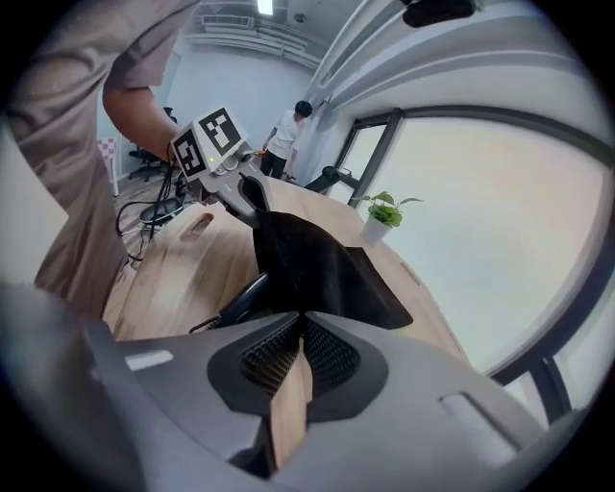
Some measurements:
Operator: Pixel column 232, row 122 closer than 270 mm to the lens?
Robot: Yes.
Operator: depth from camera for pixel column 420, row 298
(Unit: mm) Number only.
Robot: 362
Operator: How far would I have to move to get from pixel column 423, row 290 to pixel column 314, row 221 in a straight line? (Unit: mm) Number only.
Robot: 459
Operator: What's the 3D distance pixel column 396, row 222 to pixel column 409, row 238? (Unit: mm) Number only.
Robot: 510
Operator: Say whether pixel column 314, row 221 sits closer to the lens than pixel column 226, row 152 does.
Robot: No.
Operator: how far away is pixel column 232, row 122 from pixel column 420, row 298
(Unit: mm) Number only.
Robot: 594
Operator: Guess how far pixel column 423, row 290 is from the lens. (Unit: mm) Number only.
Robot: 409
